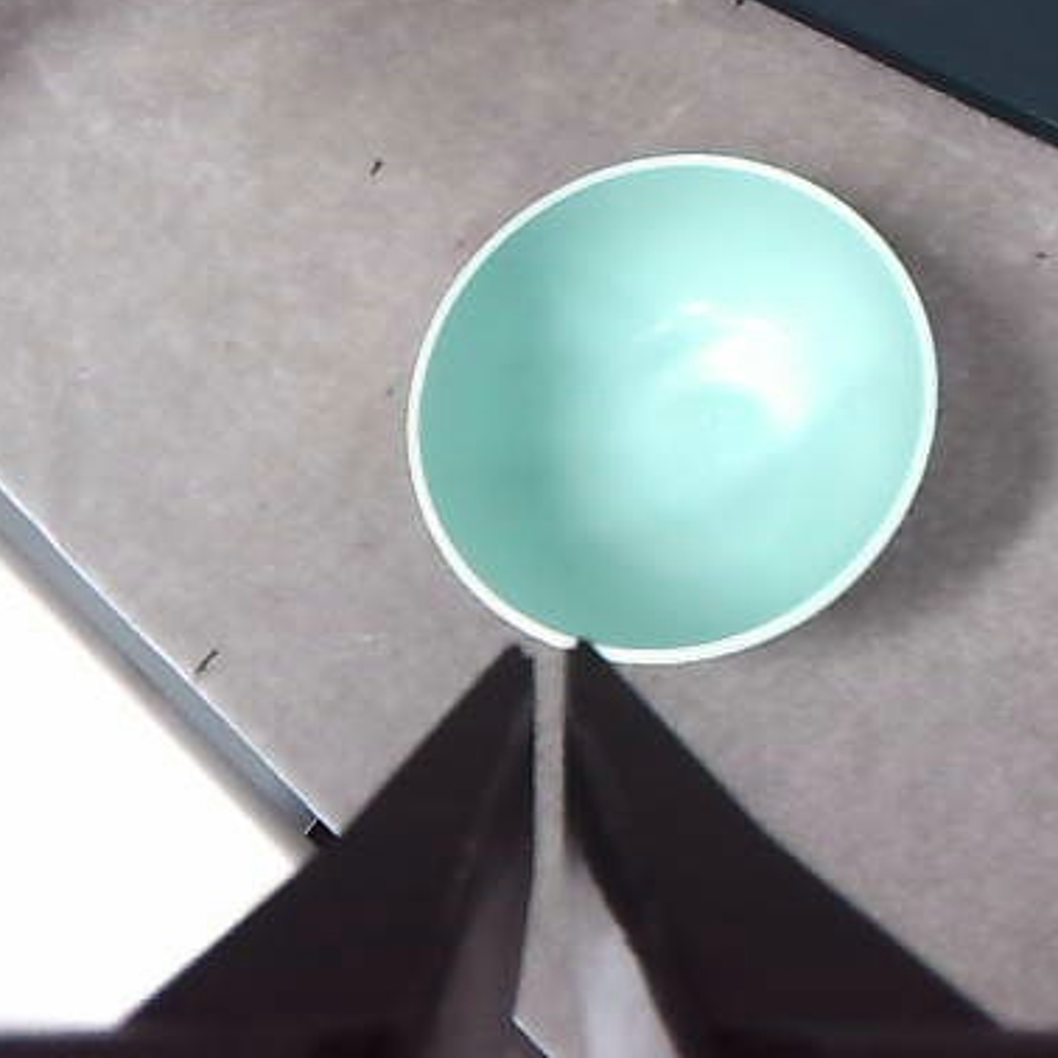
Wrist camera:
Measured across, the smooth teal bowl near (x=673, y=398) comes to 12.0 centimetres.
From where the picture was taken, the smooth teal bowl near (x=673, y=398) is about 33.7 centimetres away.
